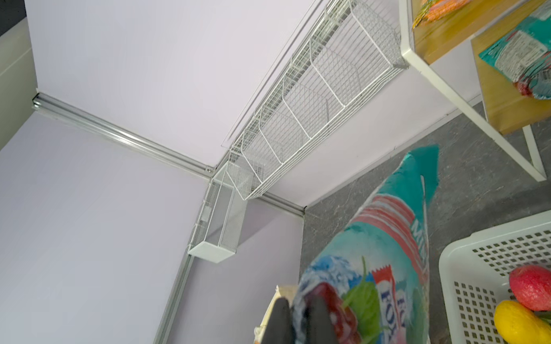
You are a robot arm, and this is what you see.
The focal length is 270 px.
distance to the spot at pixel column 435, row 111 minus distance to the spot at pixel column 546, row 290 = 32.1 cm.
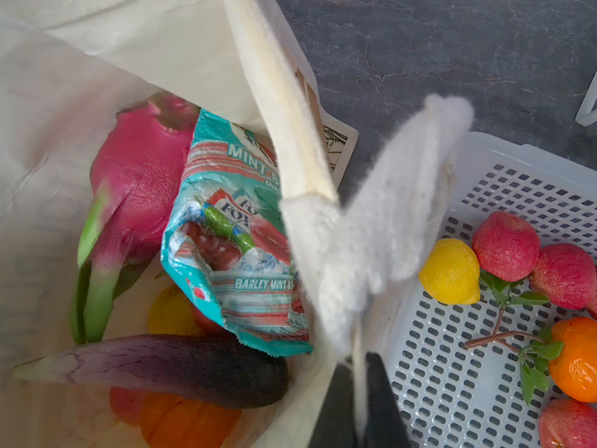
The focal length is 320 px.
distance to the spot at pixel column 110, row 378 minus distance to the spot at pixel column 181, row 261 = 5.5 cm.
